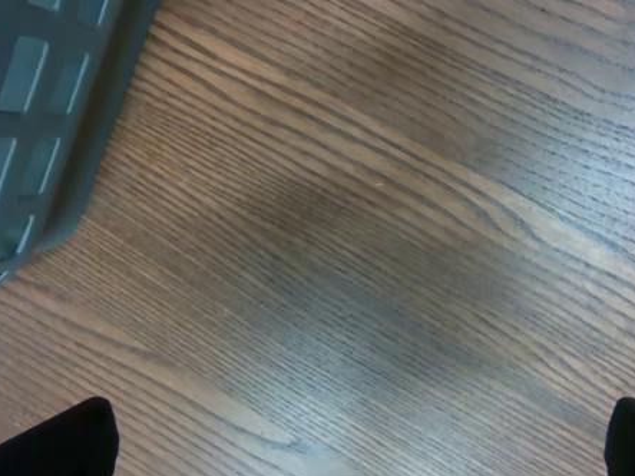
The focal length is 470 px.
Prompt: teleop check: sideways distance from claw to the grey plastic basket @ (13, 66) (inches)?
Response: Seen from the wrist camera, the grey plastic basket @ (13, 66) is offset from the fingertips by 4.7 inches left.

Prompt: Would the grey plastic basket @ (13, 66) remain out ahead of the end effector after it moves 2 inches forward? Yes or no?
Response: yes

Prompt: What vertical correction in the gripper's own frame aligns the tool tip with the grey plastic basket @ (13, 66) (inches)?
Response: For the arm to point straight at the grey plastic basket @ (13, 66), its up/down shift in the end effector's frame is 2.4 inches up.

